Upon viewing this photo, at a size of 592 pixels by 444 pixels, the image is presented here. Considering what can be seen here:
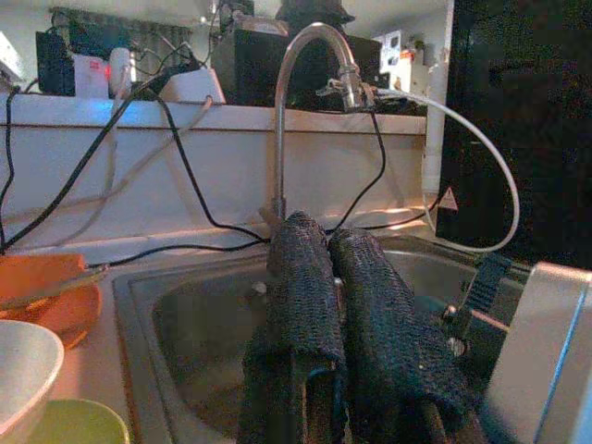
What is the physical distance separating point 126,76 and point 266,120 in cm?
21.3

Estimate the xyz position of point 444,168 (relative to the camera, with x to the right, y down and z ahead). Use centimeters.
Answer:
(26.1, -10.2, 67.8)

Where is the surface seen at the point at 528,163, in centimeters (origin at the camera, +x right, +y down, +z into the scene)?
(33.4, -9.1, 54.5)

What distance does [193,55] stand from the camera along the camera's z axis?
1.740ft

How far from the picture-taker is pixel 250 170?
62.5 cm

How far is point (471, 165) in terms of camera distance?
62.6 cm

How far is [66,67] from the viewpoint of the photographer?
1.700ft

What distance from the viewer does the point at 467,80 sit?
61.2 centimetres

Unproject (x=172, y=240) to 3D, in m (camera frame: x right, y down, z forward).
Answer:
(-0.200, 0.024, 0.586)

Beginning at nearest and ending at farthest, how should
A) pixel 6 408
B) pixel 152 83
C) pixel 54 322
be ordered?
pixel 6 408
pixel 54 322
pixel 152 83

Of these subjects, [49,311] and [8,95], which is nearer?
[49,311]

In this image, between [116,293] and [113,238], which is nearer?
[116,293]

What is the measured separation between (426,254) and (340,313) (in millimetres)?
597

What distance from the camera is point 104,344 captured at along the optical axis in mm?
348

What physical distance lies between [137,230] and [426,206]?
1.746 feet

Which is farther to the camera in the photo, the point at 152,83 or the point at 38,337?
the point at 152,83

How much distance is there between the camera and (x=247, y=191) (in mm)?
631

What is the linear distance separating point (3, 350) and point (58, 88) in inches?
16.86

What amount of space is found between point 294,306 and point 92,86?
1.948 ft

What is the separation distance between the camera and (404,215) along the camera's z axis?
0.826 meters

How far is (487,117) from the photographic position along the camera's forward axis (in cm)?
59.0

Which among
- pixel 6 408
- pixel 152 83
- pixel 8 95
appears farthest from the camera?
pixel 152 83
